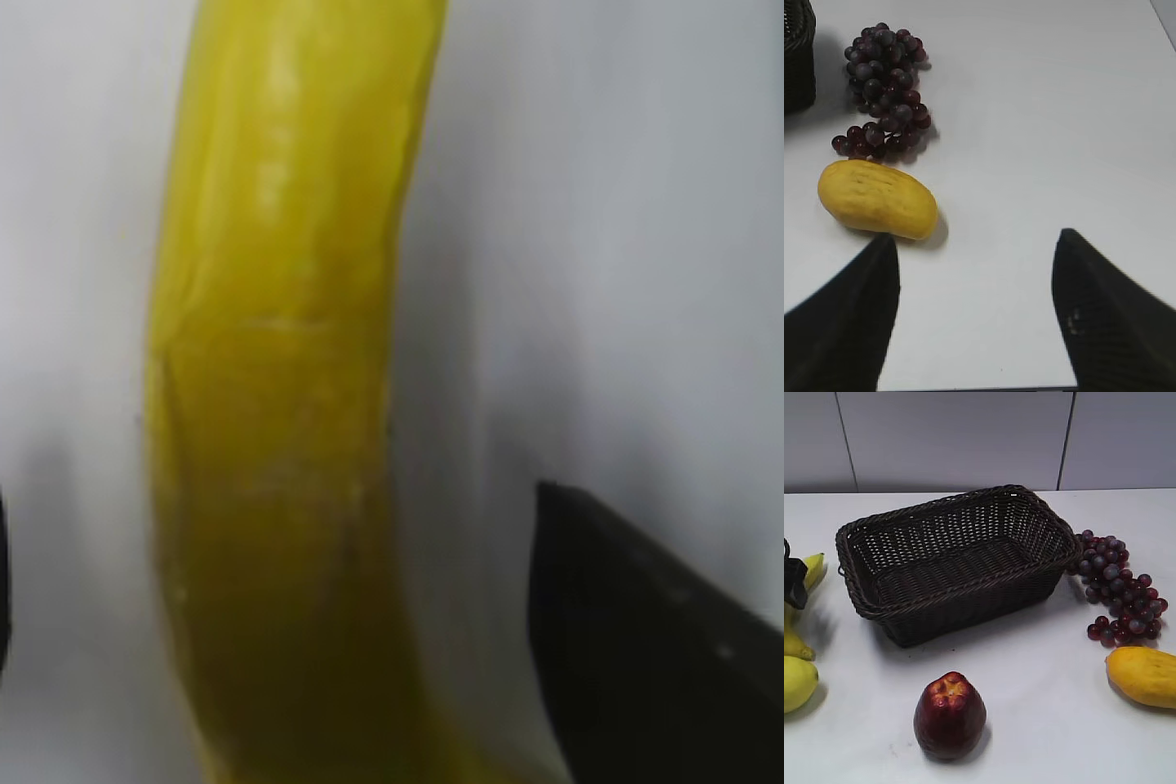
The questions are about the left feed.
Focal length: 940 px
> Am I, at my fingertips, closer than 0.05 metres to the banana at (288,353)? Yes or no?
Yes.
